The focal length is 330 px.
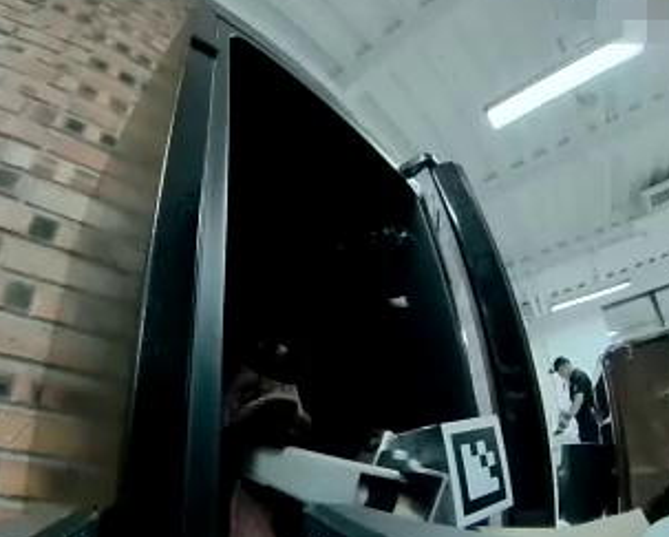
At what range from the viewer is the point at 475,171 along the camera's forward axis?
10.031 ft

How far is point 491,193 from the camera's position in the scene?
3.321 m

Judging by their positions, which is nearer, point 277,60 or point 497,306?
point 277,60

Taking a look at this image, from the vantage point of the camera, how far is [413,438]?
0.220 metres

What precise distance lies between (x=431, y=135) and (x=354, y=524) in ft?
9.466

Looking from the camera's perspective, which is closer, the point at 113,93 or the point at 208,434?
the point at 208,434

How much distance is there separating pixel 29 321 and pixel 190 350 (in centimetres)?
38.9

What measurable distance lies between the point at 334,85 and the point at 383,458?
2328 millimetres

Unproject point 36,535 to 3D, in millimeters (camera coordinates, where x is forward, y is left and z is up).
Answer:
(46, 75, -72)

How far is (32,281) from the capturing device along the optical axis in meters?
0.323

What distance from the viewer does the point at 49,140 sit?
16.68 inches

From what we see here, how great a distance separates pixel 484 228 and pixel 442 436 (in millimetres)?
306

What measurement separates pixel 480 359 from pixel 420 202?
0.219m

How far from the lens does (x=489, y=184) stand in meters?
3.224

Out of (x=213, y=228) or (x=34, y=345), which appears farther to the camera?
(x=34, y=345)

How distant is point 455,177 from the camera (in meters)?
0.484

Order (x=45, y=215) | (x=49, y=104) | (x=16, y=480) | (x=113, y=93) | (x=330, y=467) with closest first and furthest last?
(x=330, y=467) → (x=16, y=480) → (x=45, y=215) → (x=49, y=104) → (x=113, y=93)

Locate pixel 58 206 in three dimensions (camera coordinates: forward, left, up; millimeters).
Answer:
(397, 406, 117)

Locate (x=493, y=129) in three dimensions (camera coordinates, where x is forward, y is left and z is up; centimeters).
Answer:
(267.3, -126.8, 107.9)

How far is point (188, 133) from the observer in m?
0.157

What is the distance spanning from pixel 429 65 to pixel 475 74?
0.342 metres

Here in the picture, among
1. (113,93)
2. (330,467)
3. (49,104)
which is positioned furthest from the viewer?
(113,93)

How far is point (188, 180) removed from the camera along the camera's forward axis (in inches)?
5.56
